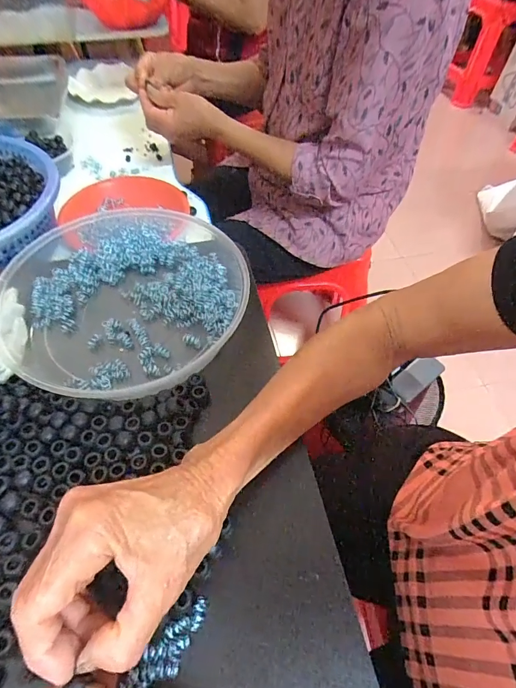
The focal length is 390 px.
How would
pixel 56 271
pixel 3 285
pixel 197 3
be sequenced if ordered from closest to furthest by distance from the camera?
pixel 3 285 < pixel 56 271 < pixel 197 3

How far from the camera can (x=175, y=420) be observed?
315 mm

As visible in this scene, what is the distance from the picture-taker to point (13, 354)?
0.326 metres

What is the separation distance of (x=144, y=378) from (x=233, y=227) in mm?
473

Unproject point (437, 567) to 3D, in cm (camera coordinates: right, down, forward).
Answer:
(15.1, 18.9, 32.5)

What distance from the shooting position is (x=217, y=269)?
1.343 feet

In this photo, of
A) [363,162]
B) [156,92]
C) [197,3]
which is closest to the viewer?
[363,162]

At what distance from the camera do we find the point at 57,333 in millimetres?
376

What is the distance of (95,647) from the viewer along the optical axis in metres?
0.185

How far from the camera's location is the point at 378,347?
0.327 m

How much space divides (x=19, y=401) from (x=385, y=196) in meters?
0.677

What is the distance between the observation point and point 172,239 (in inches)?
17.14

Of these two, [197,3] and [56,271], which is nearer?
[56,271]

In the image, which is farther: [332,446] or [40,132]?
[40,132]

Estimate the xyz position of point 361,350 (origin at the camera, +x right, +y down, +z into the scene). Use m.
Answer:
(0.086, 0.006, 0.324)

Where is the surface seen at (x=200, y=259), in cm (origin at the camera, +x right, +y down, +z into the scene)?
(-6.3, -9.2, 42.6)

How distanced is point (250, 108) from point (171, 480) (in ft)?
2.722

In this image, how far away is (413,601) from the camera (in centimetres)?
33.4

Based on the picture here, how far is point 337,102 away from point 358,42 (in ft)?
0.242

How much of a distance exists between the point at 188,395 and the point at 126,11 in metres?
1.231

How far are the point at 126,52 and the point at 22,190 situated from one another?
25.29 inches

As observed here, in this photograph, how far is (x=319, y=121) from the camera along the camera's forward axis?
0.603 meters

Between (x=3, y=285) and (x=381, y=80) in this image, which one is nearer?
(x=3, y=285)
